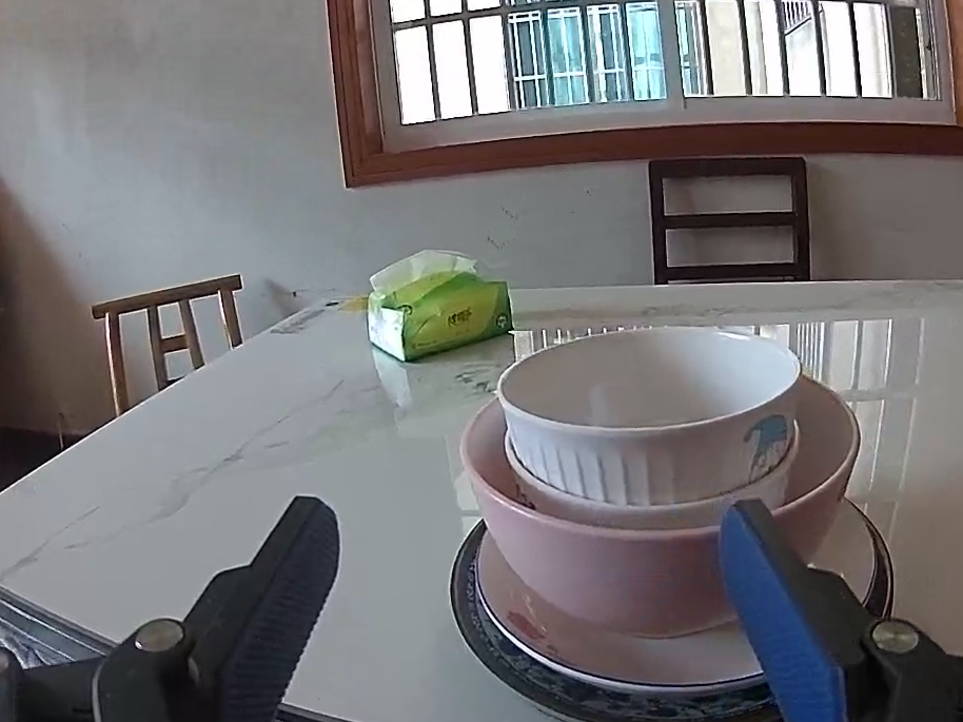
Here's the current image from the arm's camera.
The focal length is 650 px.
**Would shoving the white bowl at pixel x=681, y=429 rightward bring it closer to the middle of the picture?**
no

**Hit the white bowl at pixel x=681, y=429 from its right side, as seen in the image: would it move toward the picture's middle?**
yes

